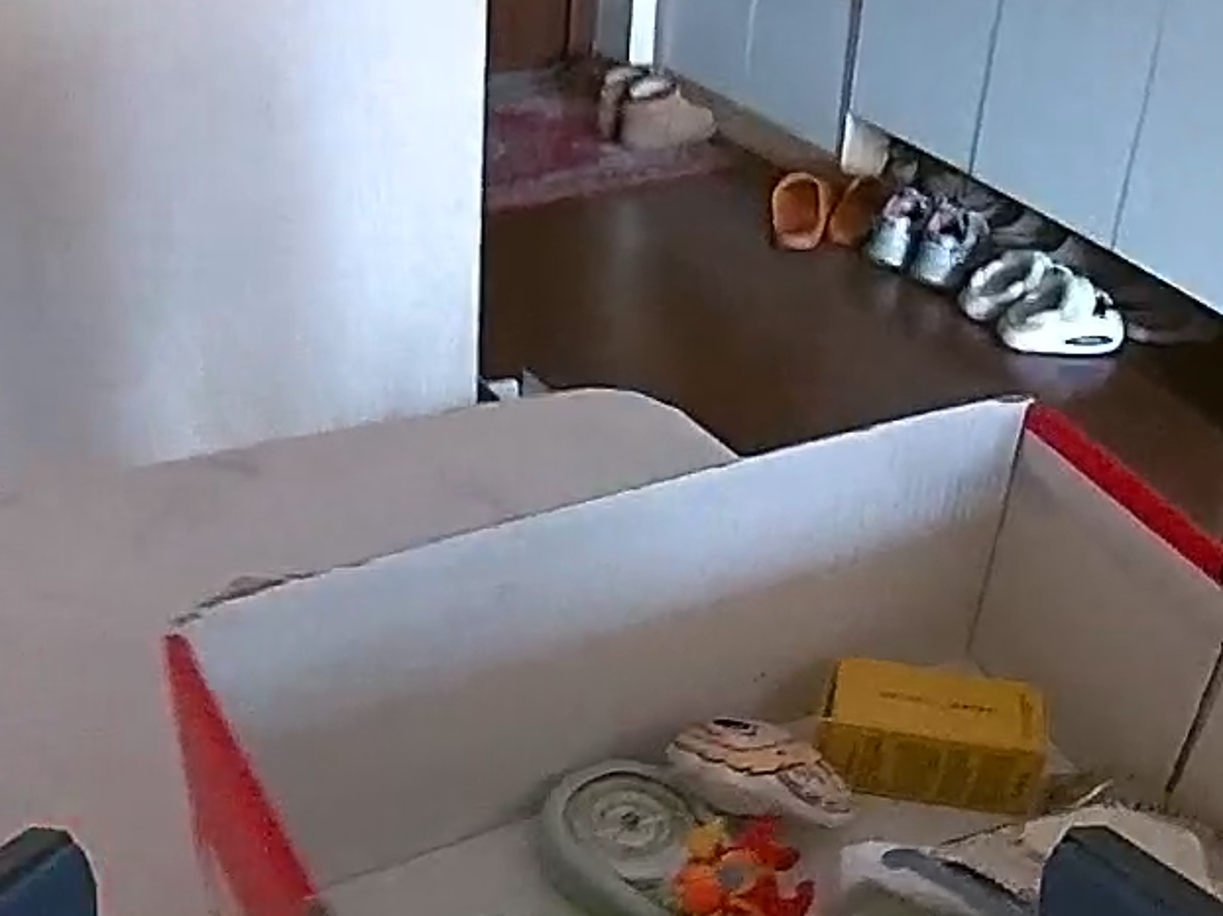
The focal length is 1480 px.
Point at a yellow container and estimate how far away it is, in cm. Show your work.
Position in the image: (940, 738)
Edge pixels: (925, 800), (944, 672)
Size in the image = sqrt((944 - 925)**2 + (800 - 672)**2) = 129 px
True size ~ 4.0 cm
Depth = focal length * true size / size in the image = 1480 * 4.0 / 129 = 45.9 cm
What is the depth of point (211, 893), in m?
0.386
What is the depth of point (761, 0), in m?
2.766
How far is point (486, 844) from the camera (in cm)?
42.8
